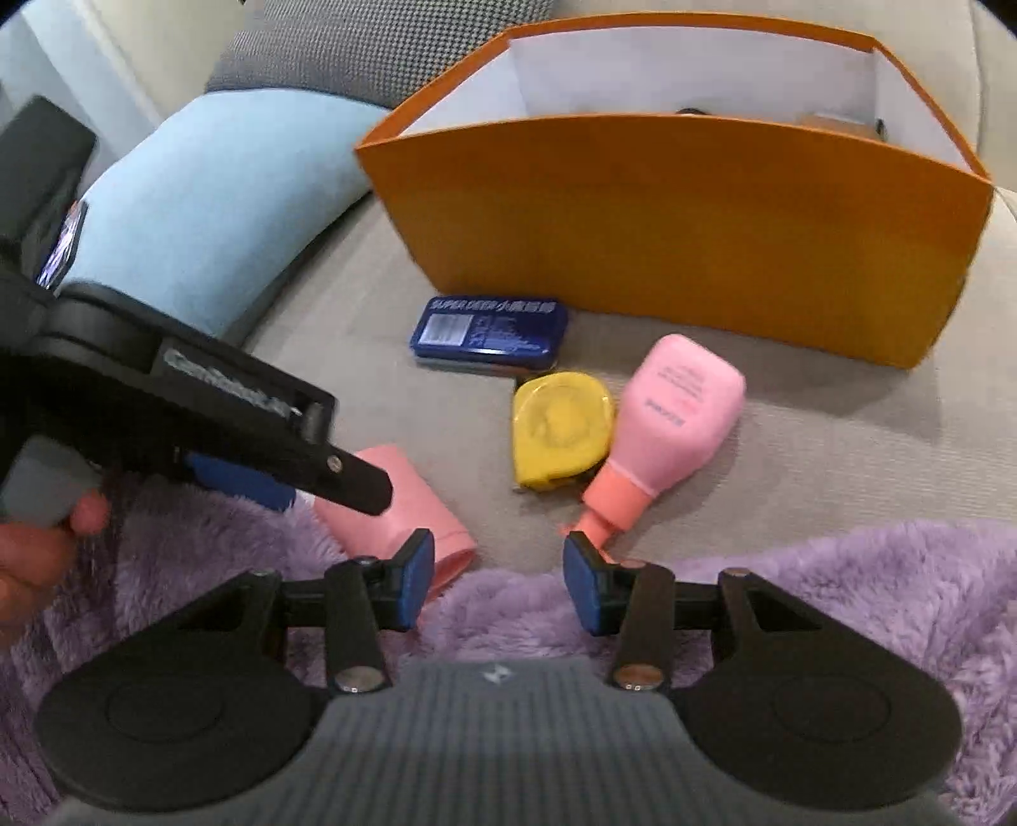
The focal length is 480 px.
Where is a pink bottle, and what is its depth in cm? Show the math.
Position in the image: (683, 399)
Endpoints: (615, 424), (690, 474)
Size in the image = sqrt((690 - 615)^2 + (474 - 424)^2) = 90 px
True size ≈ 3.9 cm
Depth = focal length * true size / size in the image = 480 * 3.9 / 90 = 20.8 cm
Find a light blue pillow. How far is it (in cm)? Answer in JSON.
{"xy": [196, 225], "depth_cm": 32.2}
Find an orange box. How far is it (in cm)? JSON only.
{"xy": [545, 168], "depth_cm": 18.8}
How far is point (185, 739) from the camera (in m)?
0.04
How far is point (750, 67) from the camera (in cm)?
24.4
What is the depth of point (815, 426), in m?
0.20
